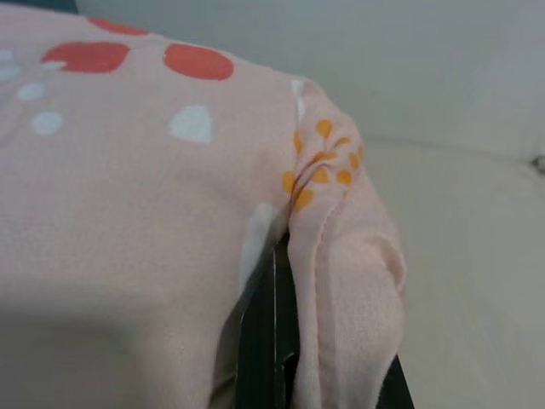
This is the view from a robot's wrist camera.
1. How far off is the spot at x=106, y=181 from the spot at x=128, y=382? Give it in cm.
My estimate is 4.2 cm.
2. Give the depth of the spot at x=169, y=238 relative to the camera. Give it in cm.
I'd say 7.1 cm.
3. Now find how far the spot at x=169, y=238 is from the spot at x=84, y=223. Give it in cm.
About 1.6 cm.
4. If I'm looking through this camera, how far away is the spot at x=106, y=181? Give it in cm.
Looks like 7.1 cm.
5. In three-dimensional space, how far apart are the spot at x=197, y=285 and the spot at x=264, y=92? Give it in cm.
Close to 6.4 cm.
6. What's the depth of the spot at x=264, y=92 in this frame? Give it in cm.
Around 10.8 cm.
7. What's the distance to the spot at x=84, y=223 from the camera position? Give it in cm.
It's roughly 6.7 cm from the lens.
